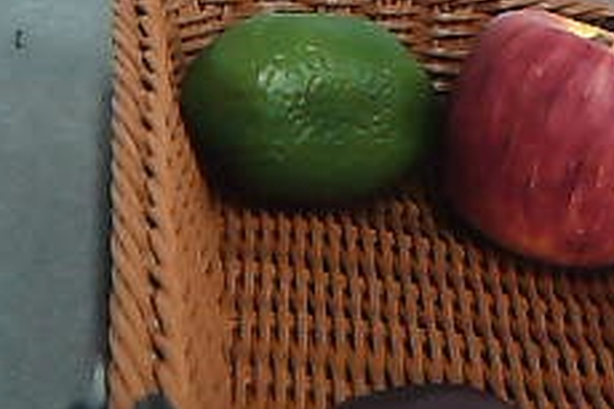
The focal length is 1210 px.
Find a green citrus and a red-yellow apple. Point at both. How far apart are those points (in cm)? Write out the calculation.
Green citrus: at (305, 105), depth ≈ 34.9 cm
Red-yellow apple: at (572, 118), depth ≈ 33.2 cm
Offset across the image ≈ 7.0 cm
Depth offset = 34.9 - 33.2 = 1.7 cm
Distance = sqrt(offset across the image^2 + depth offset^2) = sqrt(7.0^2 + 1.7^2) = 7.2 cm
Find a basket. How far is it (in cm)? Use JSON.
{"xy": [260, 316], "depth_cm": 32.7}
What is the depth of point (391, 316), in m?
0.34
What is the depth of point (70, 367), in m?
0.32
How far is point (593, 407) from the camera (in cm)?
31.7
